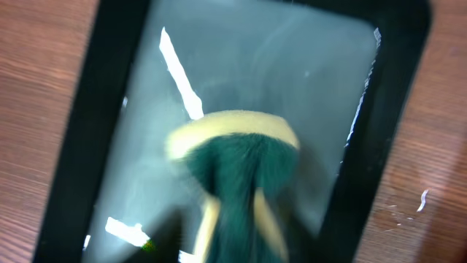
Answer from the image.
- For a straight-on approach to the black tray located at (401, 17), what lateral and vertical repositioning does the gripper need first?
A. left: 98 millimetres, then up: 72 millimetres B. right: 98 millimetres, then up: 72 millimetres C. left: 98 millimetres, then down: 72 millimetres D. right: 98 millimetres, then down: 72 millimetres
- B
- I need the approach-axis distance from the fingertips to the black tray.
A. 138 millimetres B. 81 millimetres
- B
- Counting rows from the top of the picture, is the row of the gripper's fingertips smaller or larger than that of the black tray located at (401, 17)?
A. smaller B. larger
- B
